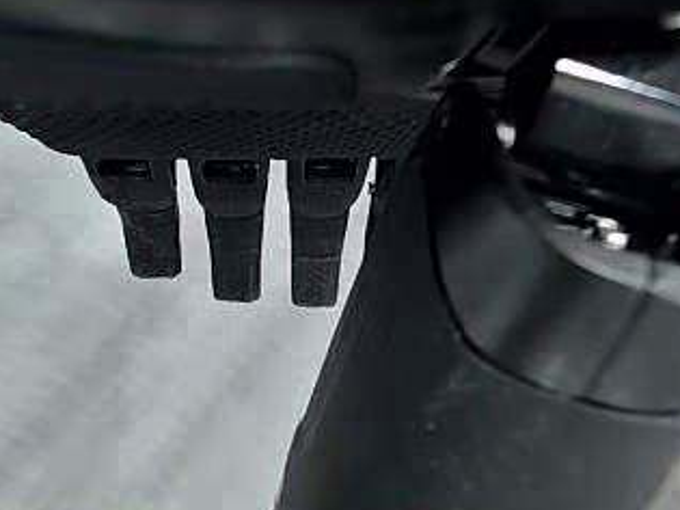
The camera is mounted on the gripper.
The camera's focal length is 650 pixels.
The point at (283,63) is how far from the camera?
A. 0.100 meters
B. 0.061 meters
B
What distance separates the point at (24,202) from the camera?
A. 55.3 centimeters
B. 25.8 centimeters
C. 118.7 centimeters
A
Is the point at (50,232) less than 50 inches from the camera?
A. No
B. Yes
B
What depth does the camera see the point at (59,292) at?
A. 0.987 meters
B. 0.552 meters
B
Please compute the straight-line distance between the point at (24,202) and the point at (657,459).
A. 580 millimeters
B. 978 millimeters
A
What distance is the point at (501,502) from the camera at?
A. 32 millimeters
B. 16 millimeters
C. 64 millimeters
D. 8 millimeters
C
